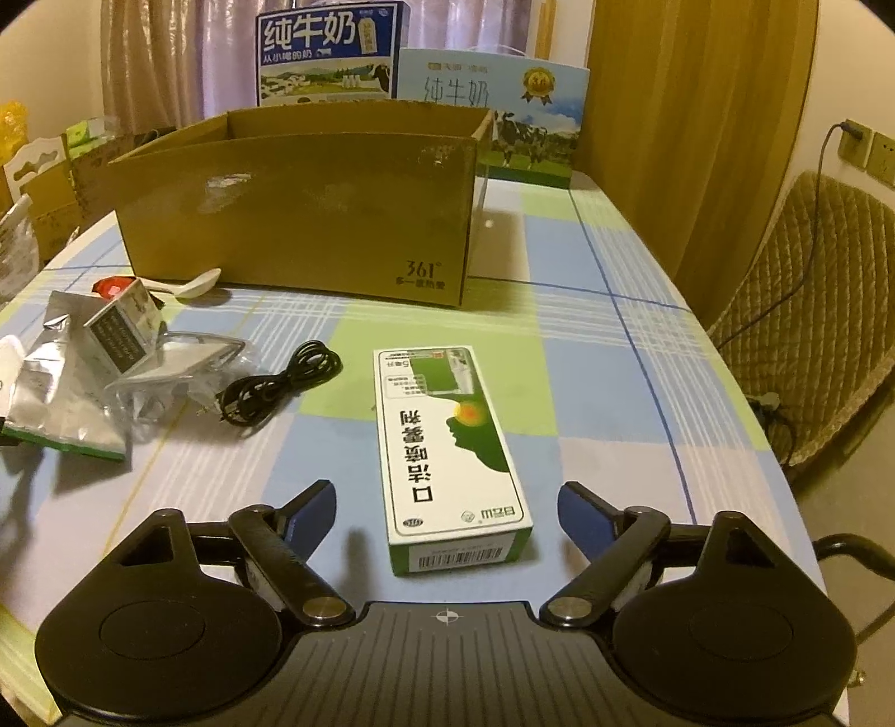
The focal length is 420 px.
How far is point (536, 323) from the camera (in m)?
0.311
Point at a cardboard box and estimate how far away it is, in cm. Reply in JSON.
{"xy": [452, 490], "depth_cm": 16.3}
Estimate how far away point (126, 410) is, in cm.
19.0
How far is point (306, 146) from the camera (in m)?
0.236
